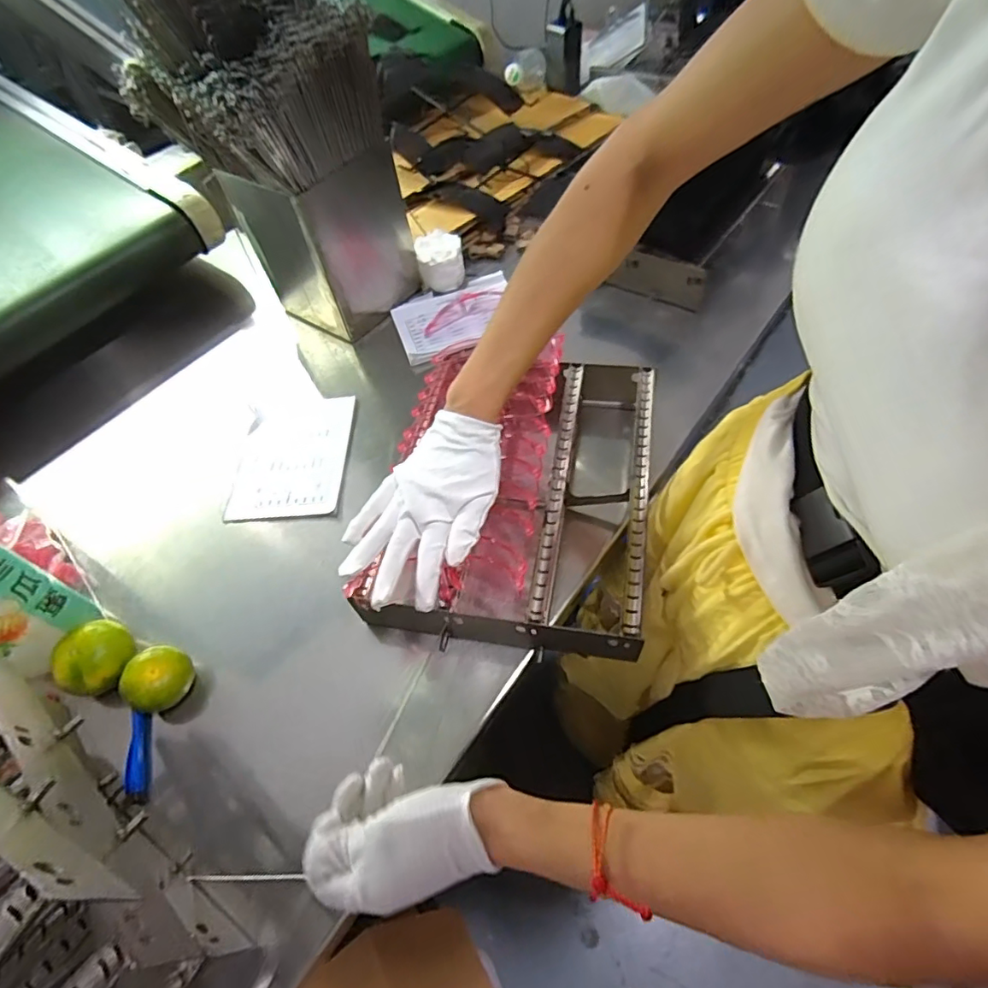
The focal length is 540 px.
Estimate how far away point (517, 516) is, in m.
0.506
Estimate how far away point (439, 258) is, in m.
0.758
